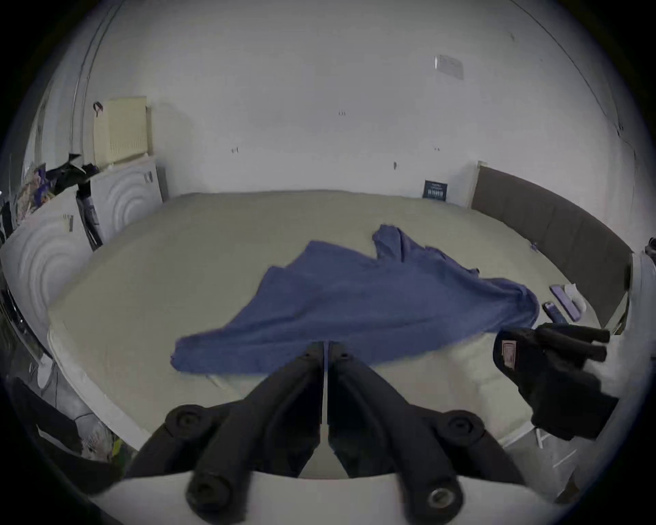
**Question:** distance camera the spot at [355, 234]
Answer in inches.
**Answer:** Close to 22.2 inches.

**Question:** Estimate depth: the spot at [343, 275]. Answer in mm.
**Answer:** The spot at [343, 275] sits about 383 millimeters away.

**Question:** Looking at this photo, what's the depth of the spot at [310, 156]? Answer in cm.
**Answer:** The depth is 100.4 centimeters.

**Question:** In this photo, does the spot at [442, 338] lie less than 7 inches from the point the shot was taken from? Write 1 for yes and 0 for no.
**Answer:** 0

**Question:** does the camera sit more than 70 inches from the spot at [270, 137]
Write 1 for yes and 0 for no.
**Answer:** 0

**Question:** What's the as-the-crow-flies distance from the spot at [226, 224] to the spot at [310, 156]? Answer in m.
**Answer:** The distance is about 0.671 meters.

